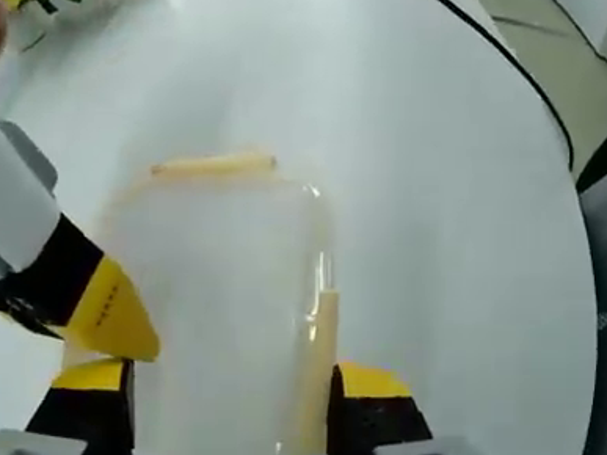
### From the camera, how far is the surface at 96,302, in millimeters? Leave out the unit.
74

### In this picture, how far from the camera is the surface at 83,298, in millimeters? Leave out the unit.
70

### i need the depth for the surface at 261,273
In millimeters, please. Leave out the unit.
202

### Distance of the white table near 411,107 from the lens, in millimeters? Leave out the unit.
241

### Distance, the white table near 411,107 to the surface at 261,273, in millimeters? Leave out the unit.
170

### Which one is closer up, the surface at 458,211 or the surface at 87,204?
surface at 458,211

### Is the surface at 217,163 more distant from the camera than 200 millimeters? (Y/N)
Y

